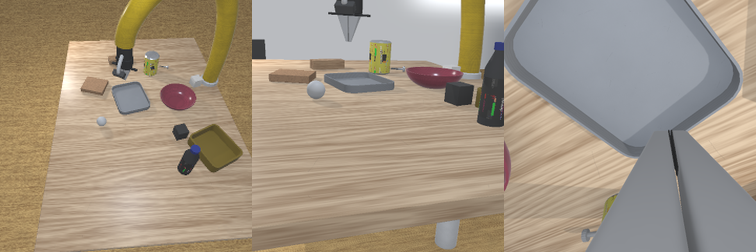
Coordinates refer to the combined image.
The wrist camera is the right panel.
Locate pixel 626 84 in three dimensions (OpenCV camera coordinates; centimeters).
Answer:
(-0.3, -4.3, 21.0)

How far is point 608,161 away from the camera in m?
0.282

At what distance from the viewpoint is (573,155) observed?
279 mm

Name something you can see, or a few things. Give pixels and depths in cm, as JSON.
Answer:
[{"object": "tray", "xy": [618, 43], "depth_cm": 18.5}, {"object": "bolt", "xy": [586, 235], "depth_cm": 37.6}]

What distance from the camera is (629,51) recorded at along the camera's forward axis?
0.621ft

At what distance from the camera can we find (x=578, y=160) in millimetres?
283

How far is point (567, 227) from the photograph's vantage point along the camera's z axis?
38.5cm

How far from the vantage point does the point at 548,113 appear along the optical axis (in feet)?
0.790

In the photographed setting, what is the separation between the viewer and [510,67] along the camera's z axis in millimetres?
190

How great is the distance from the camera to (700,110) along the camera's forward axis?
0.221 meters

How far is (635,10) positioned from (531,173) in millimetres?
252

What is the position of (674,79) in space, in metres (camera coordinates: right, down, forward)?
(0.045, -0.047, 0.203)

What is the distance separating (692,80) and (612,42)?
0.284ft
